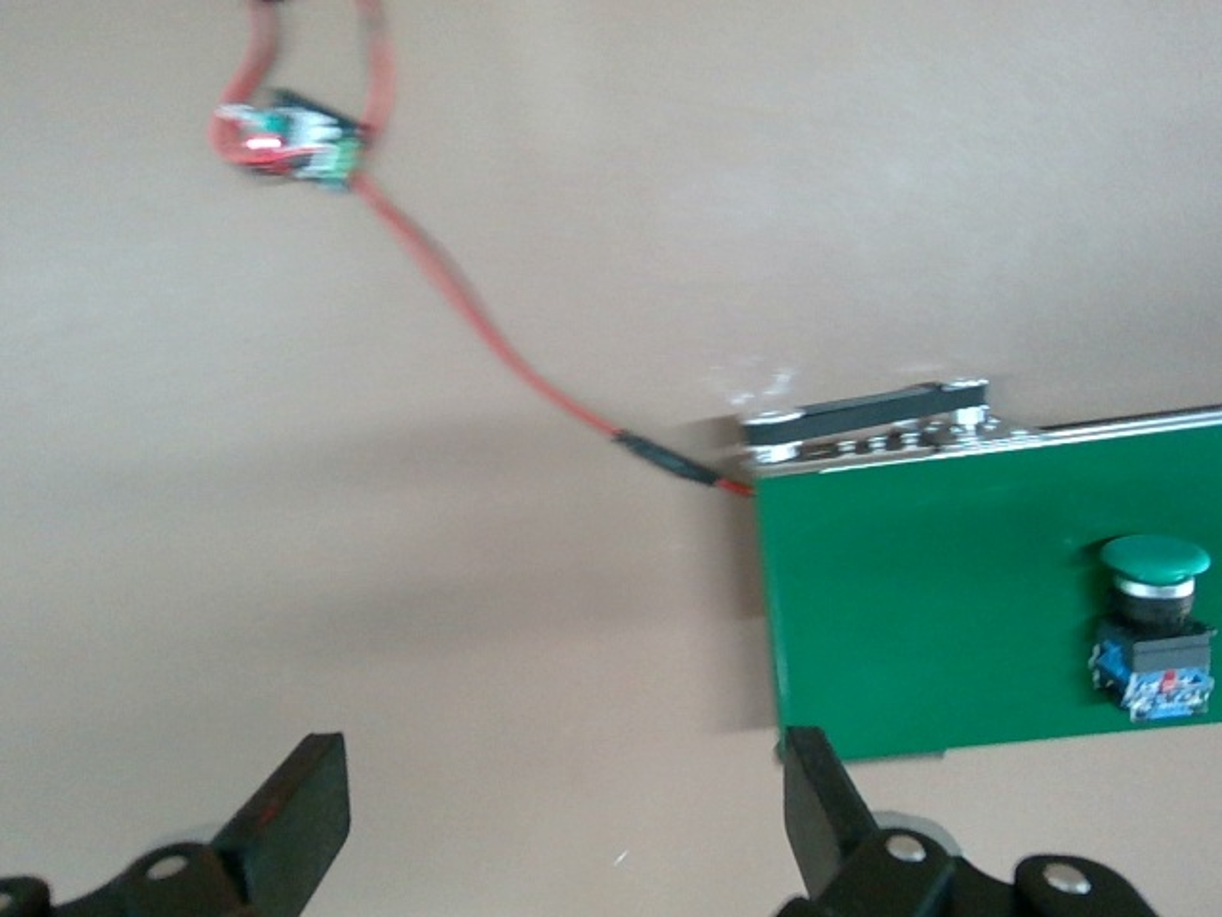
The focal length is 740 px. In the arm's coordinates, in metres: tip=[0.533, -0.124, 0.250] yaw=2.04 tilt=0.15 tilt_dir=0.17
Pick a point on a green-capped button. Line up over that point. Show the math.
Green-capped button: pixel (1142, 558)
Spot straight below the gripper: (617, 476)
Offset right in the image ≈ 0.240 m
Offset up in the image ≈ -0.023 m
Image right, in the arm's axes = (cos(yaw), sin(yaw)) = (cos(2.04), sin(2.04)) = (-0.452, 0.892)
Image up, in the arm's axes = (-sin(yaw), cos(yaw)) = (-0.892, -0.452)
Move = offset right × image right + offset up × image up = 0.240 × (-0.452, 0.892) + (-0.023) × (-0.892, -0.452) = (-0.088, 0.224) m
Goal = tip + move = (0.533, -0.124) + (-0.088, 0.224) = (0.445, 0.100) m
Length of the move = √((-0.088)² + 0.224²) = 0.241 m
Lined up to begin with (within 0.02 m)? 0.241 ≥ 0.02, so no
